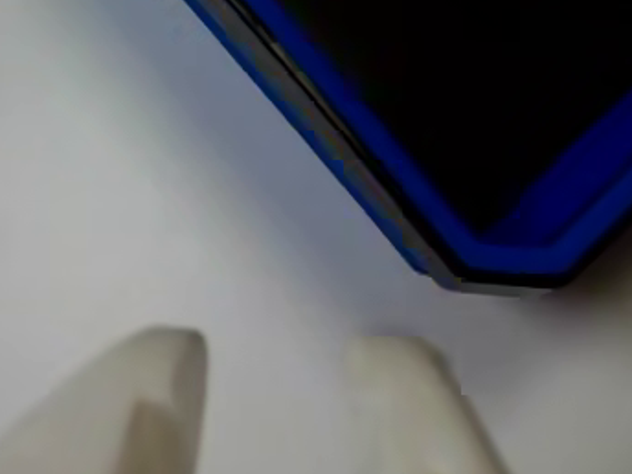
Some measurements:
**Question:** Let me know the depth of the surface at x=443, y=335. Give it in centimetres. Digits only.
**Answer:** 22.8

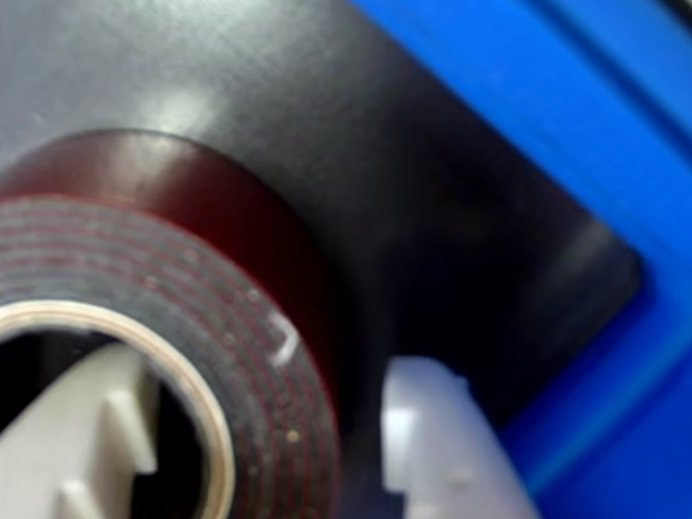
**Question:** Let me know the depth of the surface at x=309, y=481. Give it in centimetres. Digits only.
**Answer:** 11.9

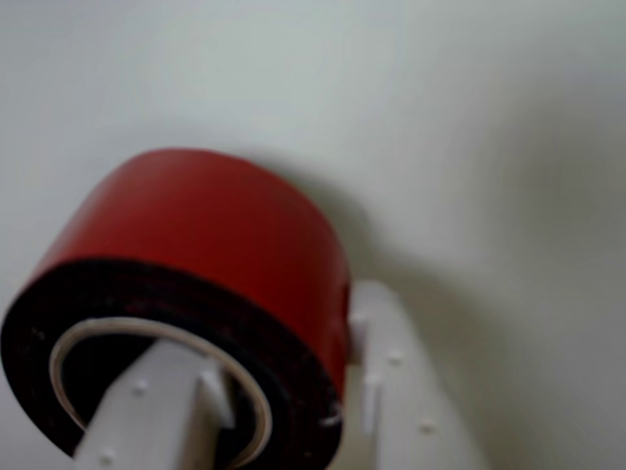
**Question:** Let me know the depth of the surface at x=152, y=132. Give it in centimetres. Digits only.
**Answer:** 14.1

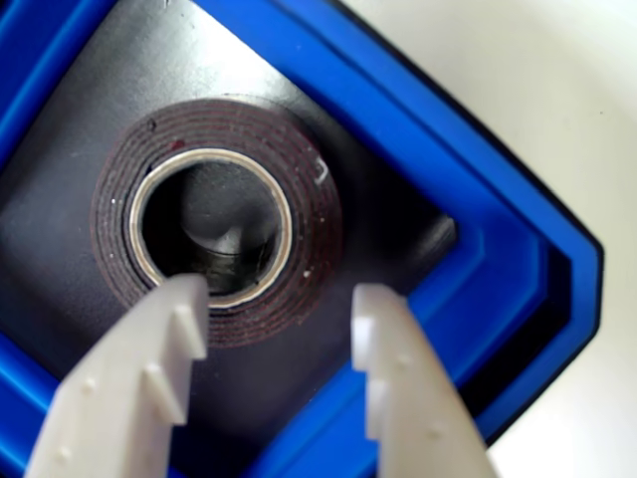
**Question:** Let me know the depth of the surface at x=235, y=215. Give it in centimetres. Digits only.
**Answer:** 17.3

